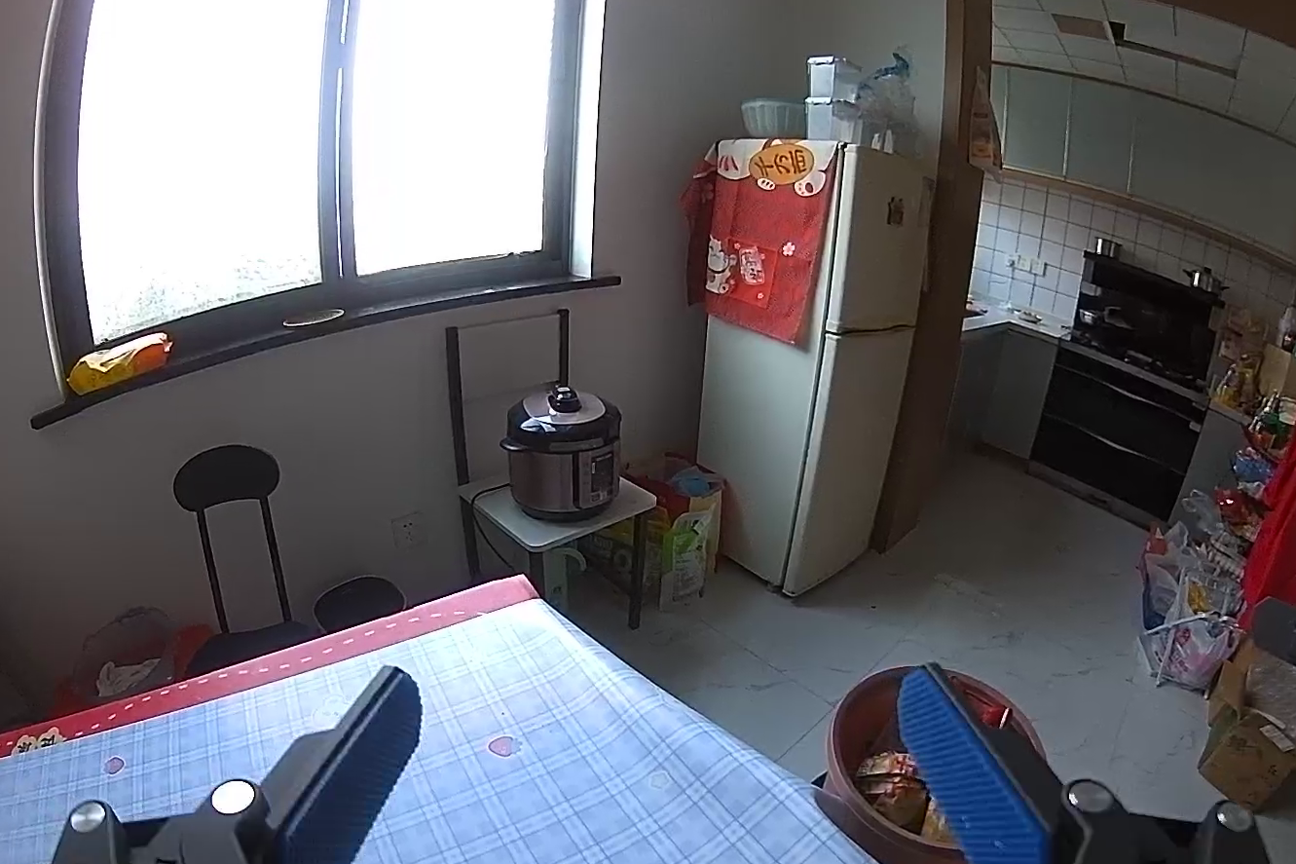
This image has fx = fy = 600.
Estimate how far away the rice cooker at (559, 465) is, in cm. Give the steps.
True size ~ 31.5 cm
Endpoints: (557, 520), (563, 386)
Size in the image = sqrt((563 - 557)**2 + (520 - 386)**2) = 134 px
Distance = focal length * true size / size in the image = 600 * 31.5 / 134 = 141.0 cm
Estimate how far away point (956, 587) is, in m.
1.985
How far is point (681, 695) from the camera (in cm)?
152.0
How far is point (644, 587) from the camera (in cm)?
180.8
